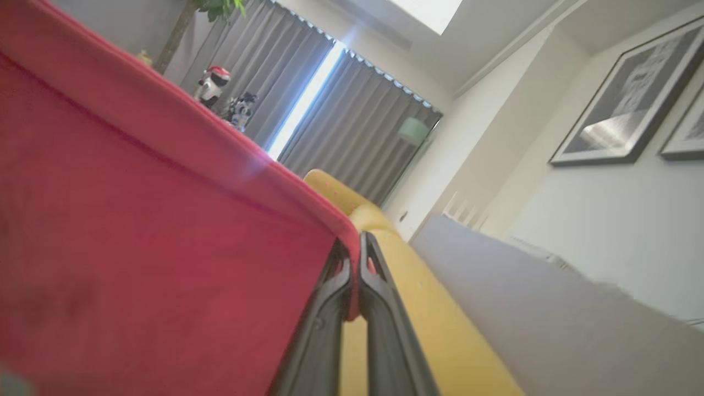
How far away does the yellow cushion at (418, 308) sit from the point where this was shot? 0.51 m.
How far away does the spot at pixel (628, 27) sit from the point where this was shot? 1.22 m.
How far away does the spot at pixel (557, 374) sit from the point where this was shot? 0.47 m.
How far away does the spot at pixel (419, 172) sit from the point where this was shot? 2.54 m.
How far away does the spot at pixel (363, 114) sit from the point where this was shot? 3.41 m.
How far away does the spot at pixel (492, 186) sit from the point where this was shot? 1.59 m.
